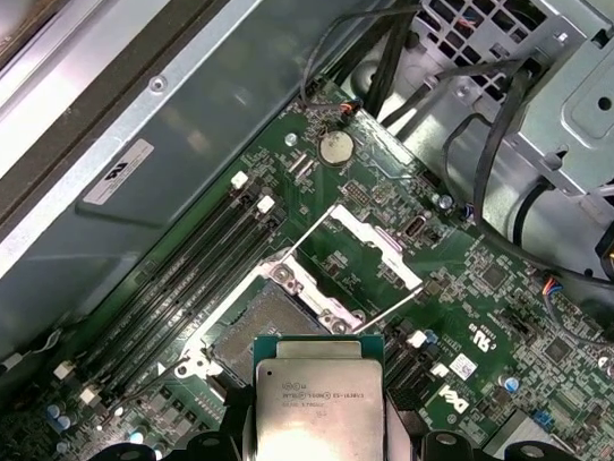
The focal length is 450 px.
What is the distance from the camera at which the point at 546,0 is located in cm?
19.8

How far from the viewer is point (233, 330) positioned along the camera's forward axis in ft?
0.87

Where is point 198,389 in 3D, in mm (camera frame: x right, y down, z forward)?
(-64, 94, 264)

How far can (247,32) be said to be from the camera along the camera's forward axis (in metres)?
0.15

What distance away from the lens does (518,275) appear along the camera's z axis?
274 mm

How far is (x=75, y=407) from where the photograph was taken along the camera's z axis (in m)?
0.26

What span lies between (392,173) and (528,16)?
4.14 inches

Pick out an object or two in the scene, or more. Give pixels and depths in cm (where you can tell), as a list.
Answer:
- thin wire lever [394, 306]
- motherboard [474, 290]: 27.3 cm
- grey drive cage [599, 99]: 19.5 cm
- cpu cover [377, 242]: 27.2 cm

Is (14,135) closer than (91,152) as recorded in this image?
No

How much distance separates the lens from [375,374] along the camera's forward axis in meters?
0.15

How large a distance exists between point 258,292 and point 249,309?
11 mm

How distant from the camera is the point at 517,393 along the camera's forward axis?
0.888 feet

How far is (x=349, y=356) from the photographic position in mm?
151

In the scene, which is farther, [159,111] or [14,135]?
[14,135]

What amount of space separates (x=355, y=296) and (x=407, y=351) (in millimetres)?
44

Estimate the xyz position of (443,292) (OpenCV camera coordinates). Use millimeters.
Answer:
(82, 38, 272)

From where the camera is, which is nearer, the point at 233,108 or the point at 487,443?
the point at 233,108

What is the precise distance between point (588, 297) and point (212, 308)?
235 millimetres
